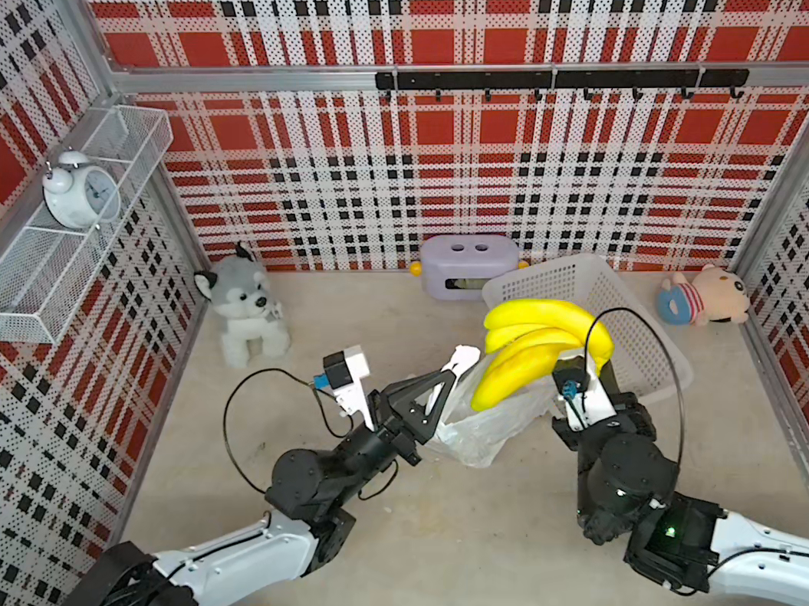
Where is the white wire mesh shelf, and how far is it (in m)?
(35, 286), 0.707 m
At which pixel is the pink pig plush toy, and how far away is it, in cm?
(715, 295), 110.5 cm
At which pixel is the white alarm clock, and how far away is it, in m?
(80, 194), 0.707 m
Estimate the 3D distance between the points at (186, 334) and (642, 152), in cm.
99.4
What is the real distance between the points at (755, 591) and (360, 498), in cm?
43.1
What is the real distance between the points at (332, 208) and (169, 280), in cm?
35.7
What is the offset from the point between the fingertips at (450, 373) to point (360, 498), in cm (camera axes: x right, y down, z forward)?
-11.1, 15.8, 4.1
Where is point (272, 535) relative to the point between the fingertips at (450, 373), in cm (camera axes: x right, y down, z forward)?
-18.3, 16.0, -7.6
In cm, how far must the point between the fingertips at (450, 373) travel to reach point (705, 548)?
31.1
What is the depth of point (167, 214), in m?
1.093
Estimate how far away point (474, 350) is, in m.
0.645
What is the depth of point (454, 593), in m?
0.832
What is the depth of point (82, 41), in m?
0.846
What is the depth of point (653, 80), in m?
0.907
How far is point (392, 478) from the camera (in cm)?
68.4
